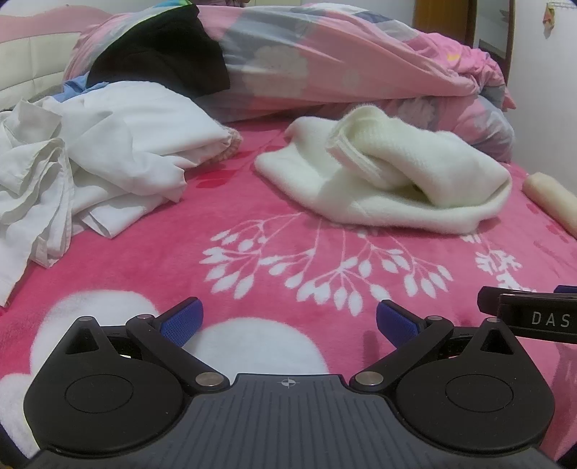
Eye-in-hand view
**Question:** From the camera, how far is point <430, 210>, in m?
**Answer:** Around 0.249 metres.

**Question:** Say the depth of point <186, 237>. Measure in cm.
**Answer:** About 21.7 centimetres from the camera.

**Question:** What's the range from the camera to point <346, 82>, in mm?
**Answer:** 474 millimetres.

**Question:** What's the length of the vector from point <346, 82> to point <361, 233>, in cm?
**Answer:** Roughly 38.3 centimetres in a straight line.

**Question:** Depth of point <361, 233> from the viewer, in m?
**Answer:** About 0.253 metres.

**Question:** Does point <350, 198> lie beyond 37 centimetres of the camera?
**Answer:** Nope

